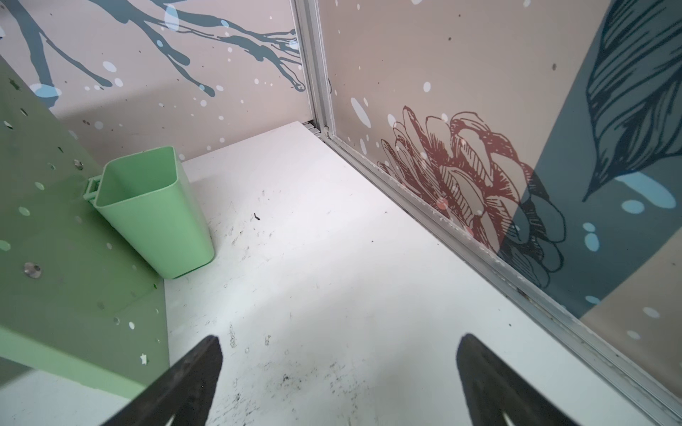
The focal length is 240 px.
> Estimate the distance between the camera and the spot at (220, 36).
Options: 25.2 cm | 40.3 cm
40.3 cm
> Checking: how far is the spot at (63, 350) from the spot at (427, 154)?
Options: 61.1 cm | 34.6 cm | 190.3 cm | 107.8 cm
34.6 cm
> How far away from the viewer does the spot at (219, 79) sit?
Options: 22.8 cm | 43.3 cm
43.3 cm
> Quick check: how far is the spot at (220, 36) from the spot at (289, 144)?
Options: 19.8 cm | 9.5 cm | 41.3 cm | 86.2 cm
19.8 cm
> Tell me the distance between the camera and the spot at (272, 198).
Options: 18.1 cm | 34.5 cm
34.5 cm
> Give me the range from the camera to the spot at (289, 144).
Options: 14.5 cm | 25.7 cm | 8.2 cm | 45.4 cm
45.4 cm
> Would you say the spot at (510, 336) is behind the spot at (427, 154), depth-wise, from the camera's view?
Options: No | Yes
No
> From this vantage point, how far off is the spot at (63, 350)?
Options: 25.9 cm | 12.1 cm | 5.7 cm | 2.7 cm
12.1 cm
